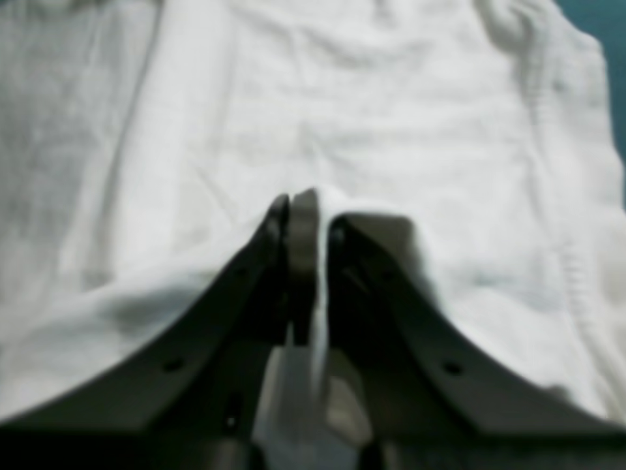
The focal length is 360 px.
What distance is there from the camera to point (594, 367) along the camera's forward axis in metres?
0.124

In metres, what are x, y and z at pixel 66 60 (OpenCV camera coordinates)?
(-0.189, -0.134, 0.273)

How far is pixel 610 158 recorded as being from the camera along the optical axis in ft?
0.491

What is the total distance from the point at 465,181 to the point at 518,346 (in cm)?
7.1

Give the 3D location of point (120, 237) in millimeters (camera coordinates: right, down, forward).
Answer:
(-102, 2, 190)

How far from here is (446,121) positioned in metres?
0.172

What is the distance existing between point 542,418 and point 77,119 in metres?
0.298

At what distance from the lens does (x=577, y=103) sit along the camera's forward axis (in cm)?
16.0

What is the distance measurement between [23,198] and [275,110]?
0.179 m

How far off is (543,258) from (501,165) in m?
0.044

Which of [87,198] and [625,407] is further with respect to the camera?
[87,198]

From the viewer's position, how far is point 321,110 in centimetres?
19.3

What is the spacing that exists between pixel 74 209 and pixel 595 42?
295mm

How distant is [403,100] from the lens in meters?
0.182

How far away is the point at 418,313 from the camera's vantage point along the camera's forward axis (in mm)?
71

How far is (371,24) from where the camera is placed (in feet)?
0.673

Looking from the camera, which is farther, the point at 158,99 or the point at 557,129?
the point at 158,99

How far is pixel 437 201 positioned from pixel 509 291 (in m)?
0.046

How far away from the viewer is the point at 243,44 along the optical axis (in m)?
0.226

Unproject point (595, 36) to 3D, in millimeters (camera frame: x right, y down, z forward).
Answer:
(137, -97, 171)
